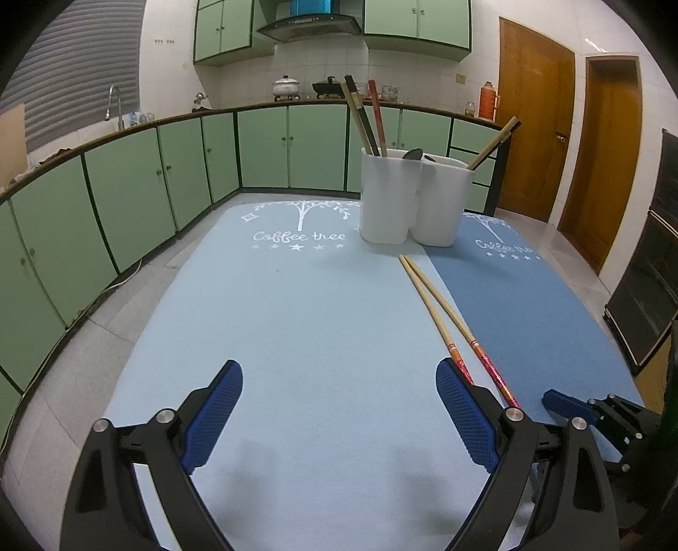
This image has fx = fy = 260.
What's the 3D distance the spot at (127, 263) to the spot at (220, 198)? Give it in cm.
It comes to 97.1 cm.
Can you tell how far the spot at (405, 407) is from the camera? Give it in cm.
17.0 cm, roughly.
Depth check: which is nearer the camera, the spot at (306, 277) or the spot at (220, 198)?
The spot at (306, 277) is the nearer one.
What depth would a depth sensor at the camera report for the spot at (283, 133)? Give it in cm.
Around 172.6 cm.
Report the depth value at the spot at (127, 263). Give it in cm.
Roughly 106.4 cm.
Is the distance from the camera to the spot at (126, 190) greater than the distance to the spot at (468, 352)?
yes
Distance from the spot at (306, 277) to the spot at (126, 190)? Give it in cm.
It's about 134.1 cm.
